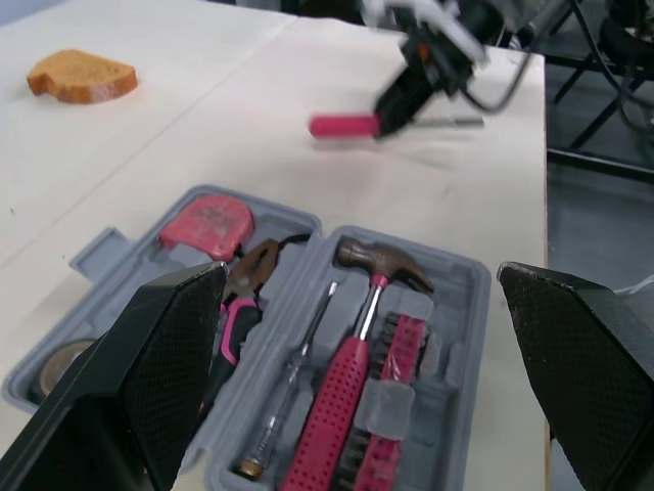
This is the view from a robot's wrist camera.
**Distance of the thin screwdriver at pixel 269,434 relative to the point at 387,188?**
23.6 centimeters

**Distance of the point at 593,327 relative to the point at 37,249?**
35.8 centimeters

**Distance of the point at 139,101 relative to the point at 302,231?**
29.2 centimeters

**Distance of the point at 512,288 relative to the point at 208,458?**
17.6 centimeters

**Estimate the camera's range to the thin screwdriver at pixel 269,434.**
21.4 centimeters

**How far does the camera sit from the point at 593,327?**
6.8 centimeters

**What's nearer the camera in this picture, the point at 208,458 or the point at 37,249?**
the point at 208,458

